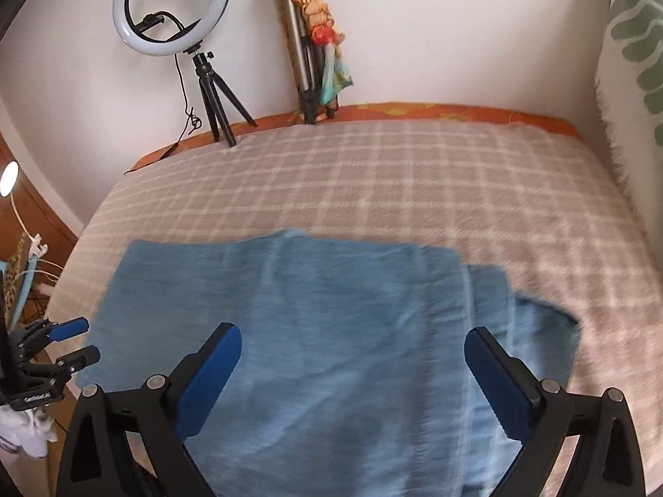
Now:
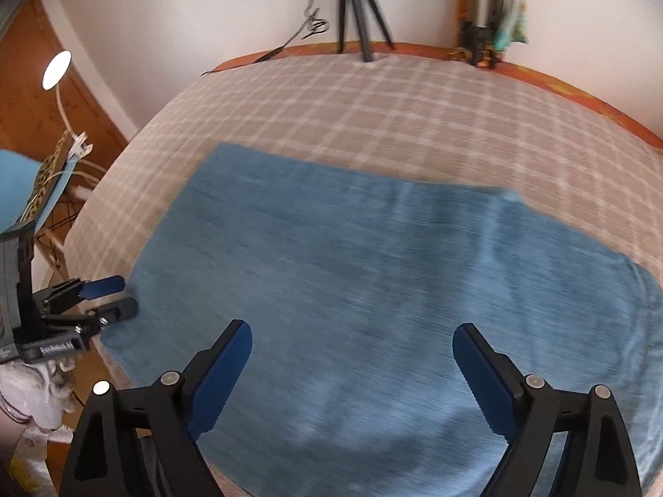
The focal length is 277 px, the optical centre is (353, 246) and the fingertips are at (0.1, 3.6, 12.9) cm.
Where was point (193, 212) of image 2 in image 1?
[121, 290]
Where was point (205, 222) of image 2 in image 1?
[129, 296]
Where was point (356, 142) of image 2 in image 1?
[212, 221]
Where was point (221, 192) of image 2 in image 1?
[136, 275]
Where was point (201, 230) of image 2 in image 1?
[127, 302]
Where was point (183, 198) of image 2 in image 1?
[115, 282]
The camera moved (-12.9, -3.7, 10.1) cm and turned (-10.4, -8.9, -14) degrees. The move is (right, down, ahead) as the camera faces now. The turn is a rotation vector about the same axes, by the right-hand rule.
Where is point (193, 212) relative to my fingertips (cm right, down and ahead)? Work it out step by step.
Match in image 1: (121, 290)
Lens distortion: too large to triangulate
Depth ≈ 24.3 cm
Right of the camera ≈ -16.0 cm
Down from the camera ≈ -3.5 cm
From the fingertips = (right, down, depth) - fingertips = (-16.0, -3.5, 24.3) - (0.1, 3.6, 12.9) = (-16.1, -7.1, 11.4) cm
Would the fingertips close on that exact spot? no
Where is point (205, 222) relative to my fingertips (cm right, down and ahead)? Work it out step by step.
Match in image 1: (129, 296)
Lens distortion: too large to triangulate
Depth ≈ 23.3 cm
Right of the camera ≈ -13.8 cm
Down from the camera ≈ -2.3 cm
From the fingertips = (right, down, depth) - fingertips = (-13.8, -2.3, 23.3) - (0.1, 3.6, 12.9) = (-13.9, -5.9, 10.4) cm
Would the fingertips close on that exact spot? no
